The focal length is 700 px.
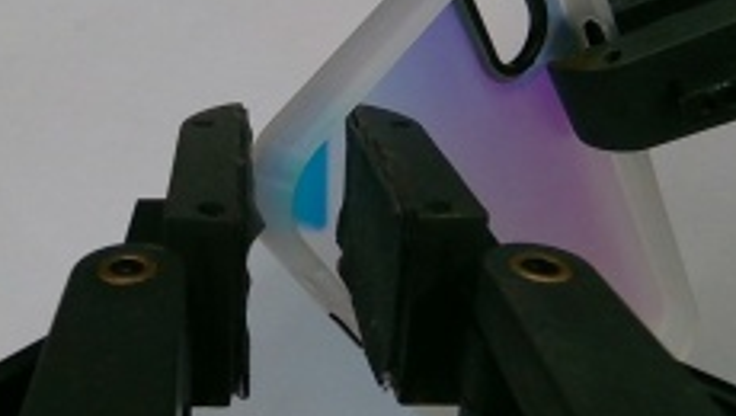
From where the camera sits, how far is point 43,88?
28.0cm

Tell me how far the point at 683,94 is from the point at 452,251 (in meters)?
0.07

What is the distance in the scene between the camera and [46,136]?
0.27 metres

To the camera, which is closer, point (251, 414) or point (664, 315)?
point (664, 315)

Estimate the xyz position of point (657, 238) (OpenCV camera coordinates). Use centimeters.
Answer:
(6.8, 0.7, 17.9)

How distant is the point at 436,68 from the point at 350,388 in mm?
143

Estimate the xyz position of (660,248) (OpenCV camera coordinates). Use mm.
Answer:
(69, 9, 181)

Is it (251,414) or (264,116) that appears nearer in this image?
(251,414)

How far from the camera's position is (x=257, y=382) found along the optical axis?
0.741 feet

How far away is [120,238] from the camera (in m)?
0.25

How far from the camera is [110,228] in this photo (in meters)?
0.25

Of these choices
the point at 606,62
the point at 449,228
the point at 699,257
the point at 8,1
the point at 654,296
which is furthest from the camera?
the point at 8,1

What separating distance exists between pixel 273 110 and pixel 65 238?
0.327ft

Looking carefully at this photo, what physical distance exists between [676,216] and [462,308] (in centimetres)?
22.7

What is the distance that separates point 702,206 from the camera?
0.933 feet

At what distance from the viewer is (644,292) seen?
0.18 m

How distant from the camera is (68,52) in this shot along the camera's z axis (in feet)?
0.96

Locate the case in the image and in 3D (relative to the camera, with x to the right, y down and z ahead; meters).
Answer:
(516, 132), at (0.028, -0.015, 0.140)
